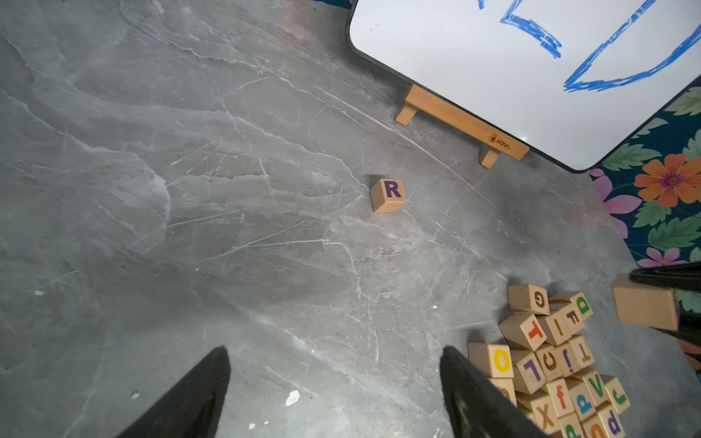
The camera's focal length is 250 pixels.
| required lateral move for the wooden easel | Right |
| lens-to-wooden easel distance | 0.326 meters |
